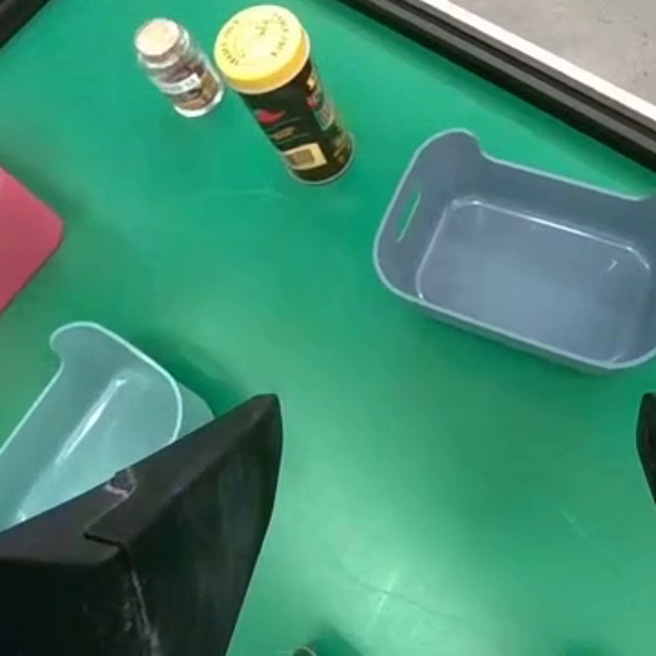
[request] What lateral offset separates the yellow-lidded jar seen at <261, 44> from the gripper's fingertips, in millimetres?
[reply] 93 mm left
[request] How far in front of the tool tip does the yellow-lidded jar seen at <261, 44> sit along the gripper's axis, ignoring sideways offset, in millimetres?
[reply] 244 mm
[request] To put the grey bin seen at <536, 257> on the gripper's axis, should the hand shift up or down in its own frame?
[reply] down
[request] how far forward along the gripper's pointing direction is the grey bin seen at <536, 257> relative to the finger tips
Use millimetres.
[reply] 256 mm
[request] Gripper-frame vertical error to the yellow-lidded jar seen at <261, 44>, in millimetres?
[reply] 85 mm up
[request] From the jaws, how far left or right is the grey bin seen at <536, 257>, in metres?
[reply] 0.060 m right
